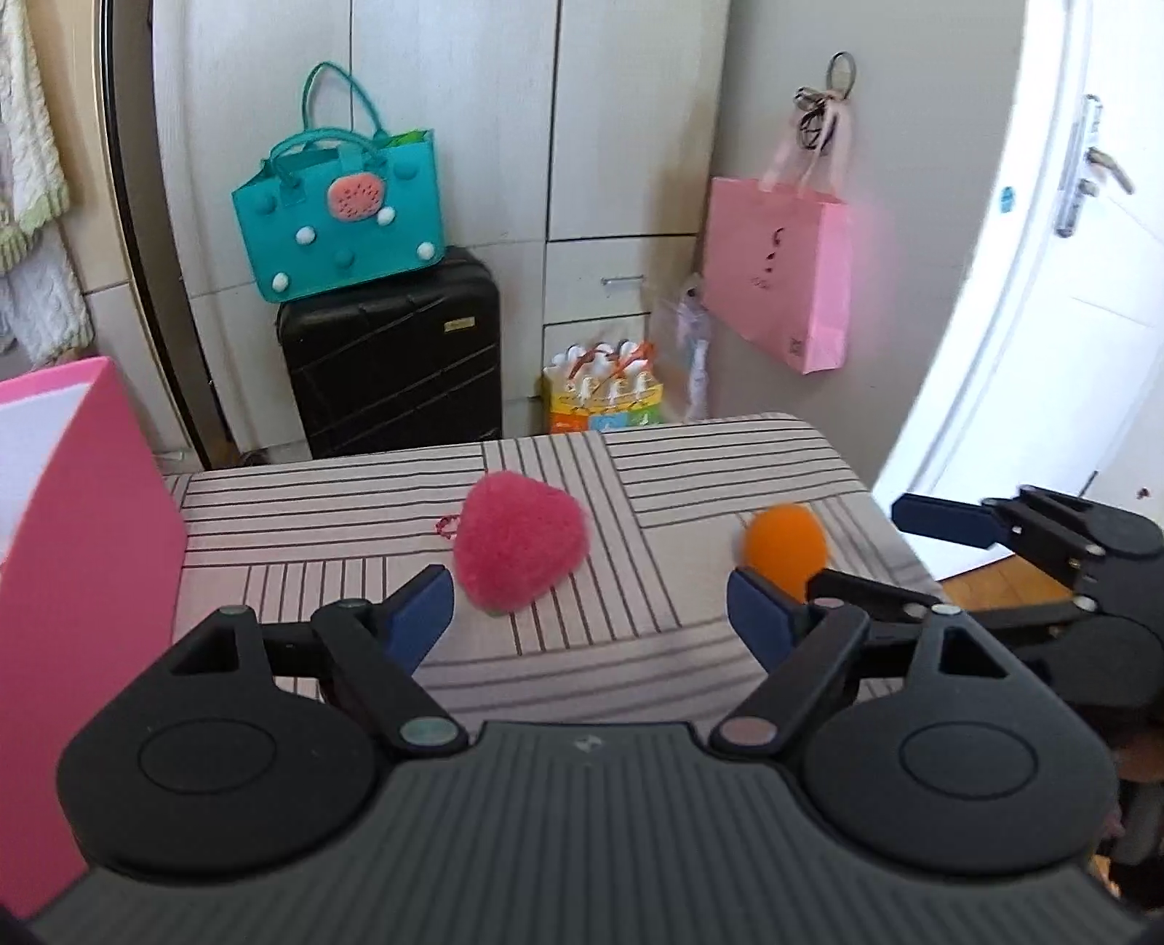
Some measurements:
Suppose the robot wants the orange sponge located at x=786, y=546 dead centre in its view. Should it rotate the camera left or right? right
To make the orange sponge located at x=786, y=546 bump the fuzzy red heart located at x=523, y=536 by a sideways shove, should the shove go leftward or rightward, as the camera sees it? leftward
